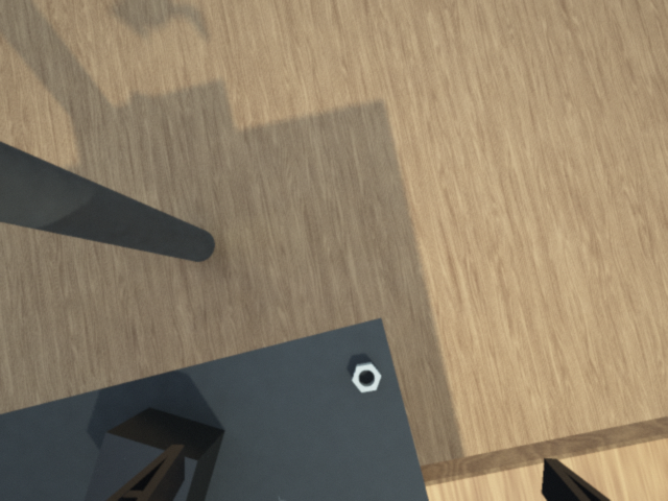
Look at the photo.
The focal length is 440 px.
Input: So how far away from us is pixel (144, 29) in this picture?
Output: 1.266 meters.
Input: So how far away from us is pixel (427, 334) in this picture?
Output: 1.156 meters.
Input: So how far away from us is the nut at (370, 385) in this picture?
Output: 0.279 meters.
Input: So how far away from us is pixel (545, 44) in this picture?
Output: 1.220 meters.
Input: So how far away from us is the block at (147, 444) in this picture?
Output: 0.237 meters.
